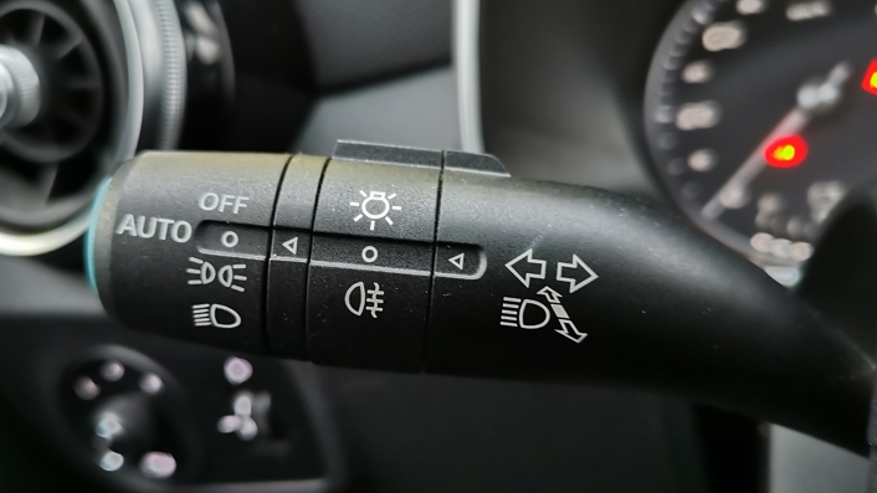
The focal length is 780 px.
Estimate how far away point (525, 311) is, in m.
0.109
